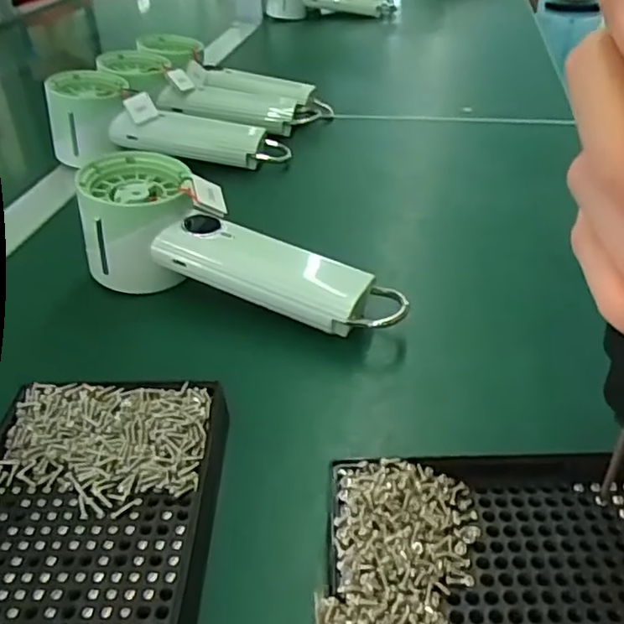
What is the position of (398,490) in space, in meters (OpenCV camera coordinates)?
(0.031, 0.063, 0.222)

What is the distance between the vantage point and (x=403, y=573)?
7.81 inches

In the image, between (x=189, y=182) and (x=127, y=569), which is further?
(x=189, y=182)

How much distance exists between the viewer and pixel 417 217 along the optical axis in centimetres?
44.0

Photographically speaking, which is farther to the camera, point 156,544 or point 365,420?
point 365,420

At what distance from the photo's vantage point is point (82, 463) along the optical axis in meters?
0.246

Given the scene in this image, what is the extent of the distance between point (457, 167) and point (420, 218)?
8.3cm

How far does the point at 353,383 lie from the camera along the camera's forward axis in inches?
12.13

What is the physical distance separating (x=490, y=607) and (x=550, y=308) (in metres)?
0.188

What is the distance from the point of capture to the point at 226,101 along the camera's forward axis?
0.554 meters

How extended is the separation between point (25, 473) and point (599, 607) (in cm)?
21.1

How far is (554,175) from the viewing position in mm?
464

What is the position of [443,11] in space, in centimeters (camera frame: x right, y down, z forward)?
(21.2, -48.5, 101.1)

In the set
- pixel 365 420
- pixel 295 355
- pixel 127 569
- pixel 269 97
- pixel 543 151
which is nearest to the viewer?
pixel 127 569

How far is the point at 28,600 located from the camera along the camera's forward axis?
20.5cm

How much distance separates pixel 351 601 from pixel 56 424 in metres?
0.141

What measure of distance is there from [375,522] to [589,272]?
105 millimetres

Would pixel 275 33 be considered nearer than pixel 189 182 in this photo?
No

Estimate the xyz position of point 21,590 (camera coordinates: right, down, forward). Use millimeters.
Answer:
(-96, 93, 208)

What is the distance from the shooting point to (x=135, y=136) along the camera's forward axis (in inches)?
19.50

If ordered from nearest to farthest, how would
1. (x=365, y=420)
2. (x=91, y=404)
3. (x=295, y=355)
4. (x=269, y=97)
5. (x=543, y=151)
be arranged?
(x=91, y=404), (x=365, y=420), (x=295, y=355), (x=543, y=151), (x=269, y=97)

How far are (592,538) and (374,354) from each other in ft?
0.455

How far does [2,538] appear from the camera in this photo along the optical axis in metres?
0.224
